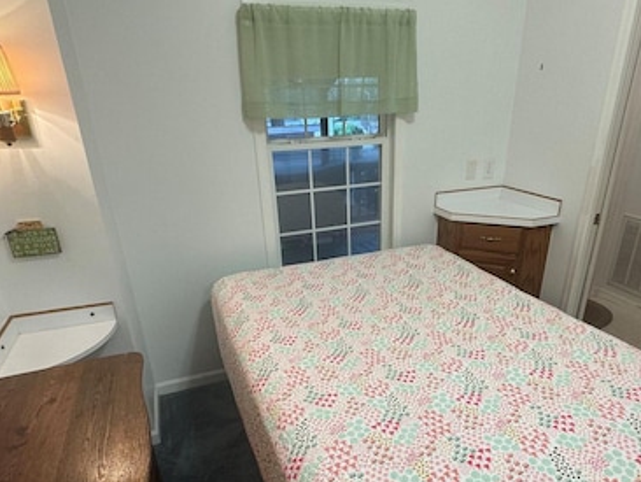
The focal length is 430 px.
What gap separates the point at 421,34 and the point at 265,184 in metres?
1.17

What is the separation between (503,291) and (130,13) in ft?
6.57

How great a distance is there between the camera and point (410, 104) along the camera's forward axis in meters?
2.50

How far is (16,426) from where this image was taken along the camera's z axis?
1177mm

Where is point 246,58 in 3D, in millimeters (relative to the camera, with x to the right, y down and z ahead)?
(-331, -816, 2206)

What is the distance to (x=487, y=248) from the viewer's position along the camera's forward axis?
256 cm

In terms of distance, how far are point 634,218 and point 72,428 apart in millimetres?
3568

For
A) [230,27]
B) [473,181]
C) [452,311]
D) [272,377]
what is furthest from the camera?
[473,181]

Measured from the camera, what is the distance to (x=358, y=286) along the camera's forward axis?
1982 mm

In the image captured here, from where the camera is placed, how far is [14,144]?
1831mm

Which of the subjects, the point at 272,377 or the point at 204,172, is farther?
the point at 204,172

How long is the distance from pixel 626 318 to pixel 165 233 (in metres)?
3.11

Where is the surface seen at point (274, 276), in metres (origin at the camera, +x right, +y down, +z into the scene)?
(-0.22, 0.19, 2.16)

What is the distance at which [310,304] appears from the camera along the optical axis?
71.9 inches

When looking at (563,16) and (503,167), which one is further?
(503,167)

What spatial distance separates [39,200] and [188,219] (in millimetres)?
651

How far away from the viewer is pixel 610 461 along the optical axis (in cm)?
89

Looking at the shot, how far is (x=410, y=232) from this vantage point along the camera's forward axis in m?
2.79

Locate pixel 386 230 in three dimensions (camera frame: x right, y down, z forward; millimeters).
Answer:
(432, -41, 2780)

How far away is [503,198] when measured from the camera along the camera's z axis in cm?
292

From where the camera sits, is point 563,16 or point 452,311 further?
point 563,16

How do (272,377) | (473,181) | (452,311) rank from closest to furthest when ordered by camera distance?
(272,377), (452,311), (473,181)

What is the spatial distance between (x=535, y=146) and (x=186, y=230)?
82.0 inches
